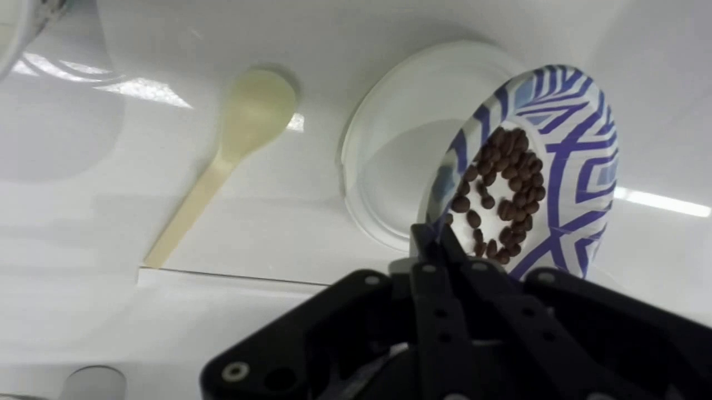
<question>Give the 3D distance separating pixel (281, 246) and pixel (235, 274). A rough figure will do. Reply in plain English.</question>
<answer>Pixel (235, 274) lies at a distance from pixel (281, 246) of about 0.04 meters.</answer>
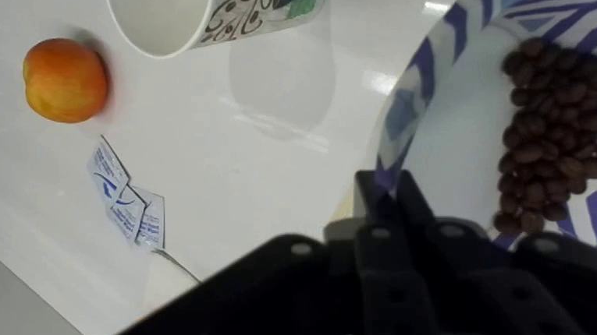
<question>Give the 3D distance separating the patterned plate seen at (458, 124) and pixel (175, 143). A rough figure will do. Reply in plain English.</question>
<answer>Pixel (175, 143) lies at a distance from the patterned plate seen at (458, 124) of about 0.34 meters.</answer>
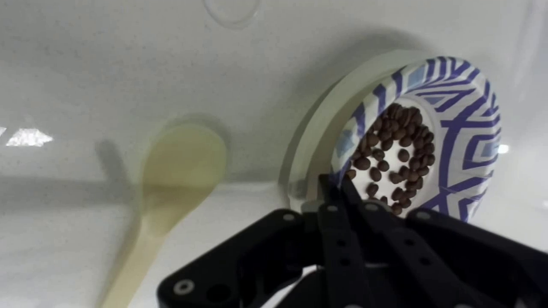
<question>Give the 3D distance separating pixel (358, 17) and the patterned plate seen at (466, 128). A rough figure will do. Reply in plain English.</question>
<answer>The patterned plate seen at (466, 128) lies at a distance from pixel (358, 17) of about 0.10 meters.</answer>
